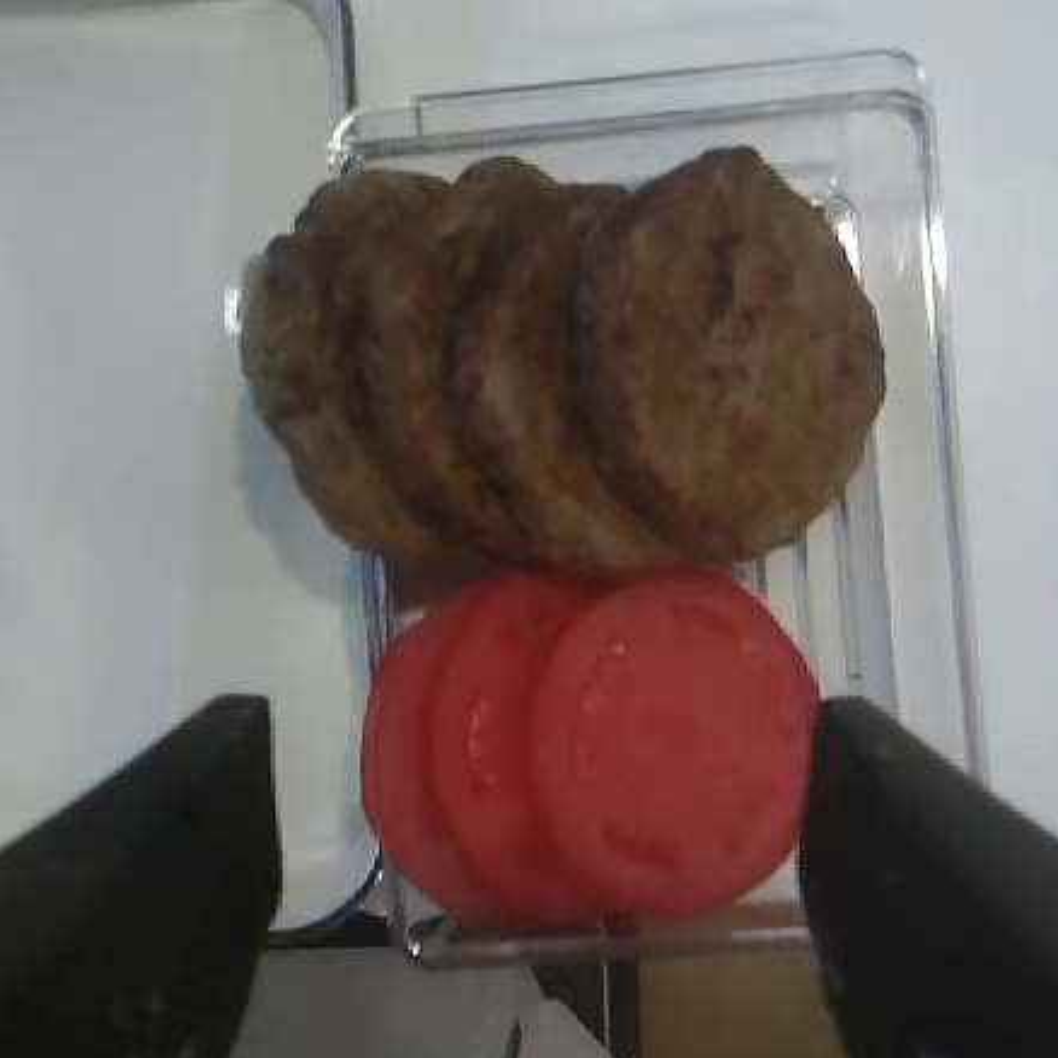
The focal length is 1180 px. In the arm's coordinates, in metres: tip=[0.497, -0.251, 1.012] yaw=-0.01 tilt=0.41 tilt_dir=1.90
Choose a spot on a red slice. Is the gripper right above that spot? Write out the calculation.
Red slice: pixel (525, 609)
Going straight down, the gripper lands at: (628, 654)
Offset right in the picture ≈ -0.023 m
Offset up in the picture ≈ 0.011 m
Picture right, in the arm's axes = (cos(yaw), sin(yaw)) = (cos(-0.01), sin(-0.01)) = (1.000, -0.010)
Picture up, in the arm's axes = (-sin(yaw), cos(yaw)) = (0.010, 1.000)
Move = offset right × picture right + offset up × picture up = -0.023 × (1.000, -0.010) + 0.011 × (0.010, 1.000) = (-0.023, 0.011) m
New position = tip + move = (0.497, -0.251) + (-0.023, 0.011) = (0.474, -0.240) m
Distance to move = √((-0.023)² + 0.011²) = 0.025 m
Lined up (within 0.02 m)? 0.025 ≥ 0.02, so no
